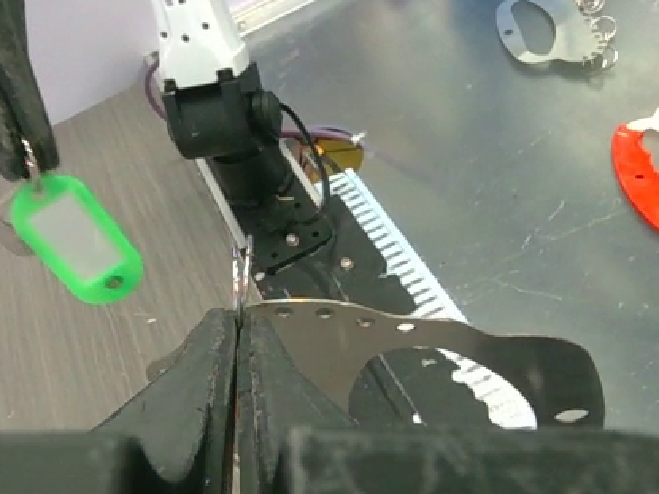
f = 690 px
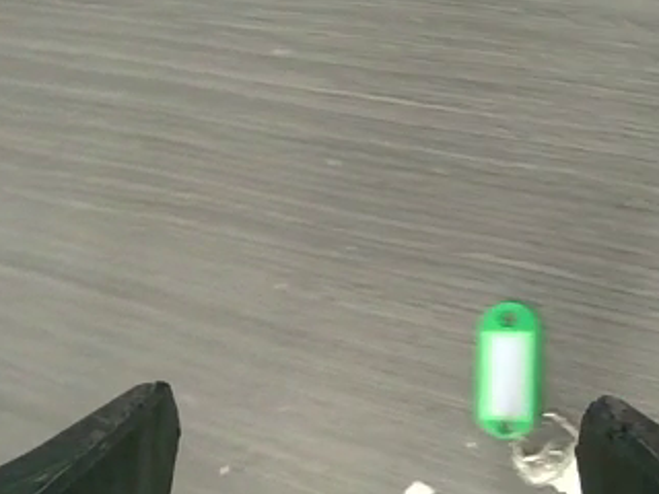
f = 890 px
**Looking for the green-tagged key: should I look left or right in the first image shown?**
left

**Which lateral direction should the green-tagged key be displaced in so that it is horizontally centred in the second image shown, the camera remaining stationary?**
left

